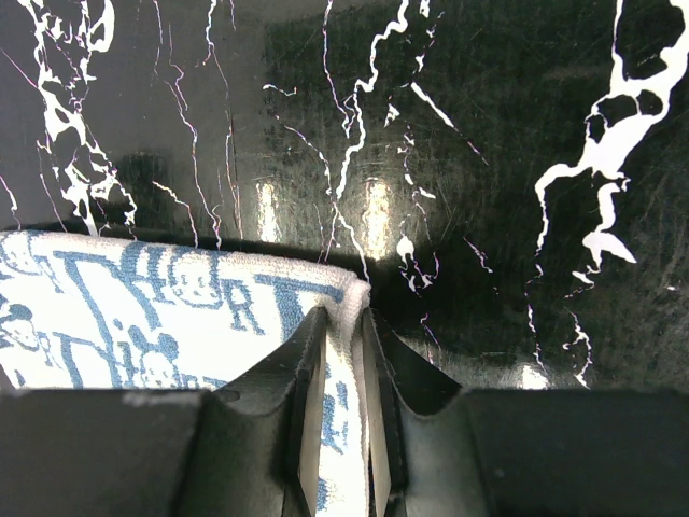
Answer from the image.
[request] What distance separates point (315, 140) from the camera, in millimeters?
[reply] about 141 millimeters
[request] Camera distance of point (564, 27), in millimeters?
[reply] about 103 millimeters
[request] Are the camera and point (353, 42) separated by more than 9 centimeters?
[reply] yes
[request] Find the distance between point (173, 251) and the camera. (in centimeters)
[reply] about 16.9 centimeters
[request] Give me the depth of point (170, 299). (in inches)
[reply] about 6.9 inches
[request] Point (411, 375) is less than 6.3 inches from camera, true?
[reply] yes
